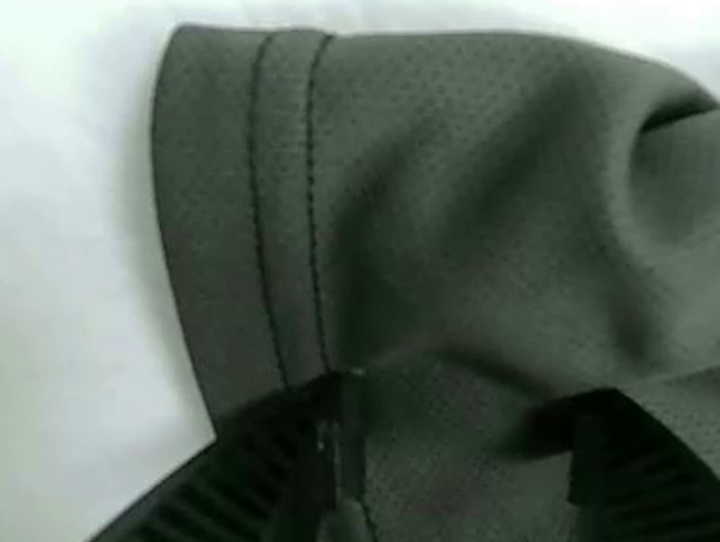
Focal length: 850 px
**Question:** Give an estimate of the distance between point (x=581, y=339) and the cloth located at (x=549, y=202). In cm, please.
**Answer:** 2.1 cm

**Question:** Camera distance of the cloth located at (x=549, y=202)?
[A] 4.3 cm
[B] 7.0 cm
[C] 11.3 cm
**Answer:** C

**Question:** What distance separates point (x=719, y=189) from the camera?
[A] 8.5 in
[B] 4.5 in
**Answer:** B

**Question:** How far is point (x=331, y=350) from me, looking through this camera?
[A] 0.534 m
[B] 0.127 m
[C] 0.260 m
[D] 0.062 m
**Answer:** B

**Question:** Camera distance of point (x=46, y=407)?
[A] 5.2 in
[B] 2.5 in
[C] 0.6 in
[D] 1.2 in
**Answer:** A

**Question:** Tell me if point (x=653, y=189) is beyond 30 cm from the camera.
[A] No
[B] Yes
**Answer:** A

